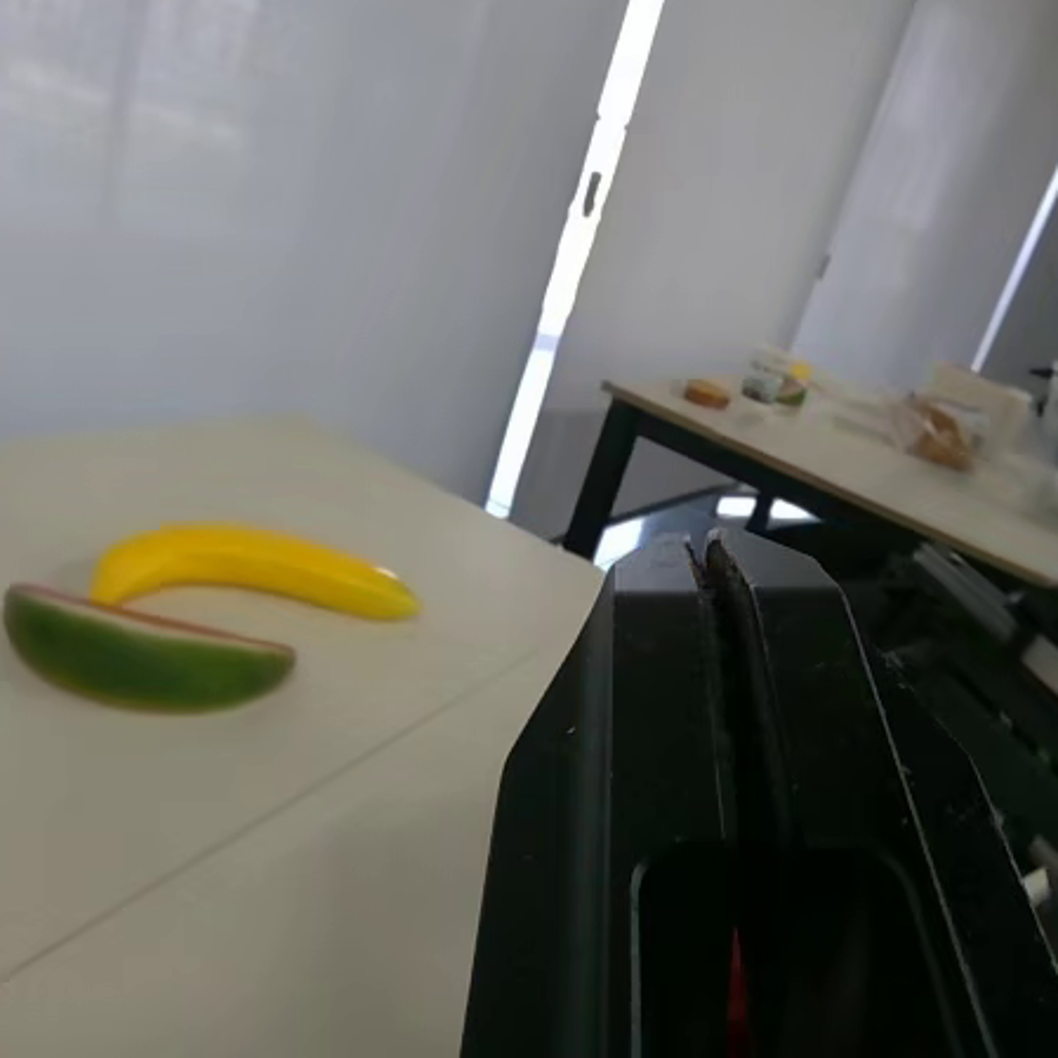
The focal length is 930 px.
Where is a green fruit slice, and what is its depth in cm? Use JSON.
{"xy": [118, 656], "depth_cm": 42.4}
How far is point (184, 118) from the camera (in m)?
0.775
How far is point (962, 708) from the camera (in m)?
0.195
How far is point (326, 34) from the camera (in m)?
0.862
